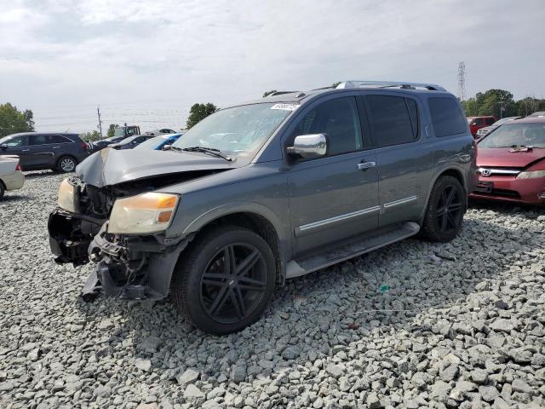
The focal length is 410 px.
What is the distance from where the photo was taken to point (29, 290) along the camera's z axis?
412cm

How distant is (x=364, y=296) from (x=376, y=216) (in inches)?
34.2

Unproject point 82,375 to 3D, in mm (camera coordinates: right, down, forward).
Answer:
(-1281, 1149, 2729)

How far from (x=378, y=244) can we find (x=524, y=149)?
3.97 meters

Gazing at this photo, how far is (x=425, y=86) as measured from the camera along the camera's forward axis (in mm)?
5176

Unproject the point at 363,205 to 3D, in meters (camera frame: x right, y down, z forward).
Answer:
(0.87, 0.01, 3.88)

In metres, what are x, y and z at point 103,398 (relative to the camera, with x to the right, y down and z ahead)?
(-1.05, 1.20, 2.52)

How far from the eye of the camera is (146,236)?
2783 mm

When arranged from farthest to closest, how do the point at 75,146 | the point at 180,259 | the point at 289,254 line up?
the point at 75,146
the point at 289,254
the point at 180,259

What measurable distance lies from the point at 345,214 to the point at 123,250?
1.95 m

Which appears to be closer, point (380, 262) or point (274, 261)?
point (274, 261)

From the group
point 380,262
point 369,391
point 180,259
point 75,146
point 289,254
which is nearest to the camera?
point 369,391

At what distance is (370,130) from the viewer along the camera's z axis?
4023 millimetres

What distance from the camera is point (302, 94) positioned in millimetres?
3873

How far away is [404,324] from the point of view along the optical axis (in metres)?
3.13

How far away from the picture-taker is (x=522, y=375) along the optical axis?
8.06 ft

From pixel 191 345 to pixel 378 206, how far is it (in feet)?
7.23

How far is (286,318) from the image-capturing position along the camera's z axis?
330 cm

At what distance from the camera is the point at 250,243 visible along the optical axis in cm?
308

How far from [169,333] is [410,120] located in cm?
334

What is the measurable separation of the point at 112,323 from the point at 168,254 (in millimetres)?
1061

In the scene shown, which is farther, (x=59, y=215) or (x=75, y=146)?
(x=75, y=146)
